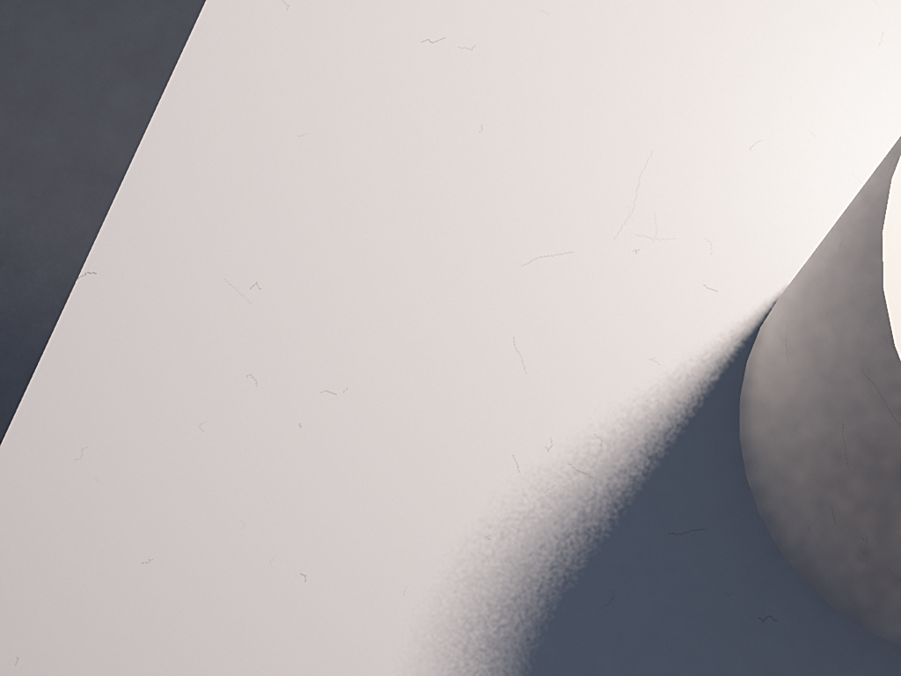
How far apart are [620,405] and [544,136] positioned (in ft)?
0.149

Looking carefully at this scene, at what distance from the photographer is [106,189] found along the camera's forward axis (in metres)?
1.769

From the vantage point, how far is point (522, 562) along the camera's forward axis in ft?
0.692

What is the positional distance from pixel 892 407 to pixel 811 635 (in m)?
0.072

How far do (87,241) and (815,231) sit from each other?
1.611 metres

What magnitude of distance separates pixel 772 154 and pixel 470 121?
49mm

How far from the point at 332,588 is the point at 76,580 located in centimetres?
3.8

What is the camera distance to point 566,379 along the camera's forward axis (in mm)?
218

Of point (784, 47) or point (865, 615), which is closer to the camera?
point (865, 615)

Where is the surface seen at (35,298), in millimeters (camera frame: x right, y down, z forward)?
(-503, -48, 1732)

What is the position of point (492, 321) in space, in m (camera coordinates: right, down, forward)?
(0.006, -0.003, 0.221)

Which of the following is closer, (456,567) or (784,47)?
(456,567)

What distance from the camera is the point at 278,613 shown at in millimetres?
209

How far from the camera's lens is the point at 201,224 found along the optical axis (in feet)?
0.739

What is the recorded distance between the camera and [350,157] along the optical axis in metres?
0.228

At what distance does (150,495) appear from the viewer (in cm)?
21.4

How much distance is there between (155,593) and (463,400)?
5.4 centimetres

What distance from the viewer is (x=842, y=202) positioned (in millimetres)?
226

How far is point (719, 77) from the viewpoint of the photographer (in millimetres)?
231

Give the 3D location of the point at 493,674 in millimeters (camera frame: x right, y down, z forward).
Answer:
(6, 49, 207)
